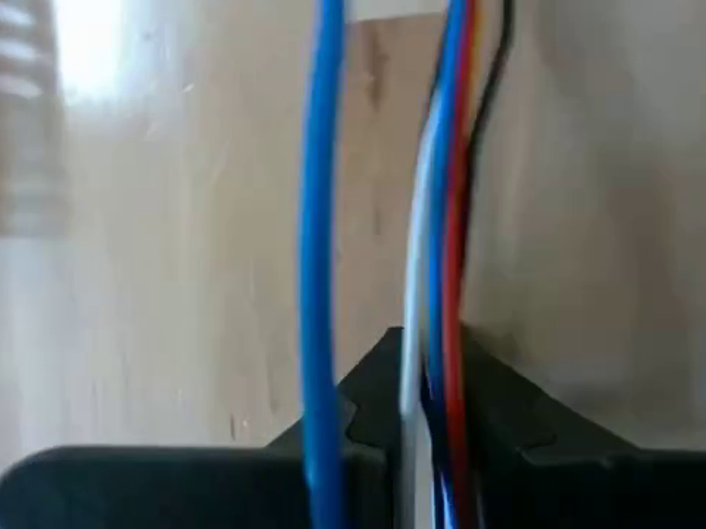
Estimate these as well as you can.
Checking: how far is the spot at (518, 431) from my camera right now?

The spot at (518, 431) sits 2.4 inches from the camera.

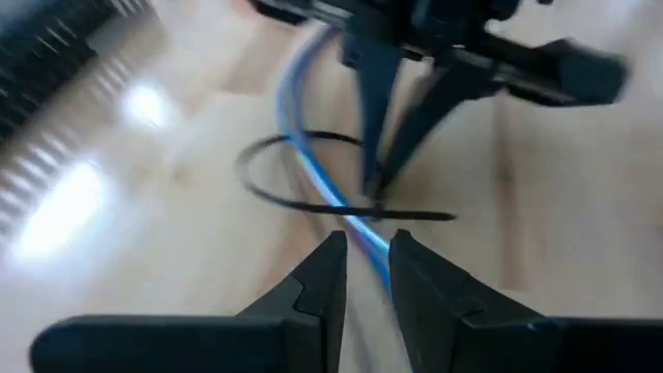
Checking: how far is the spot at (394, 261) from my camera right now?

The spot at (394, 261) sits 3.6 inches from the camera.

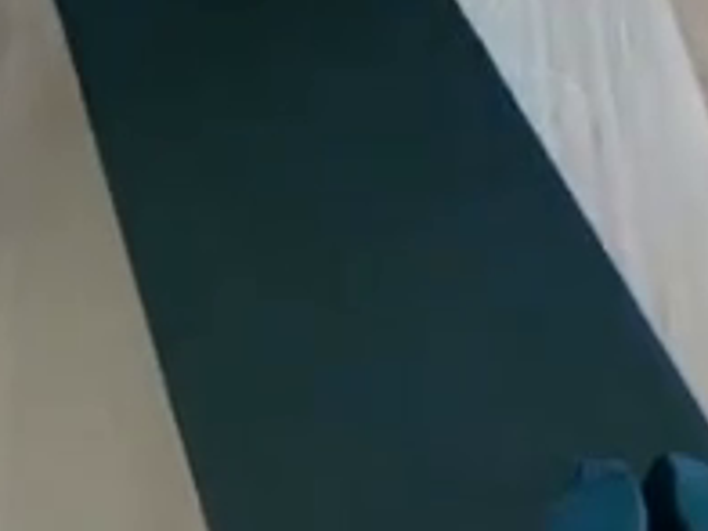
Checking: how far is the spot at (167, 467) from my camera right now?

The spot at (167, 467) sits 6.3 inches from the camera.

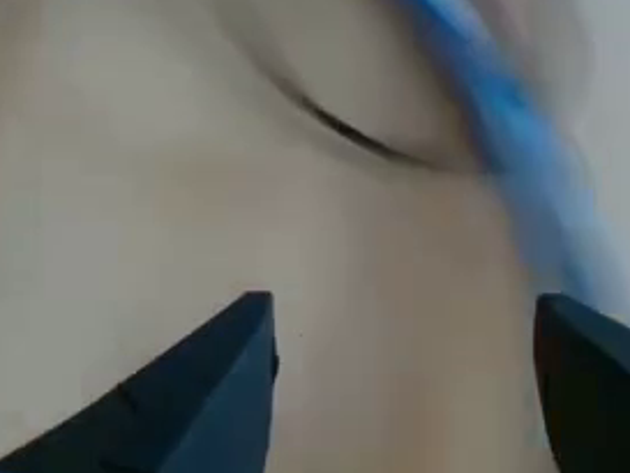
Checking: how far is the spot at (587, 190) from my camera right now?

The spot at (587, 190) sits 6.6 inches from the camera.

